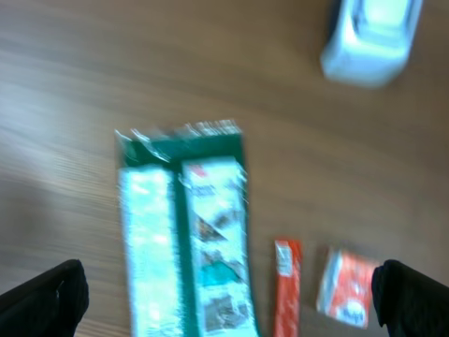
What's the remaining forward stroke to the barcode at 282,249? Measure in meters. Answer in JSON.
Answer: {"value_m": 0.212}
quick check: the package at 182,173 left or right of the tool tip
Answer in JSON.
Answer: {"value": "left"}
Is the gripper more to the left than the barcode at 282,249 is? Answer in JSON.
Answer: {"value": true}
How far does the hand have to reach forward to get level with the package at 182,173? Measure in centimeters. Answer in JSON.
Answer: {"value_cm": 24.1}
